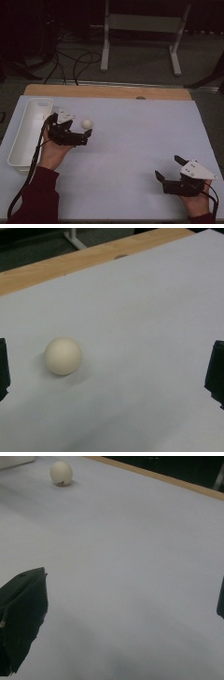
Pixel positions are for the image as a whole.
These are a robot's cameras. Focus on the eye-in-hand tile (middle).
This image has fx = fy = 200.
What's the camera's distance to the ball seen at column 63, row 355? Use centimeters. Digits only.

20.2

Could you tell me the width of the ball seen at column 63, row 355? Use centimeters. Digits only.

3.9

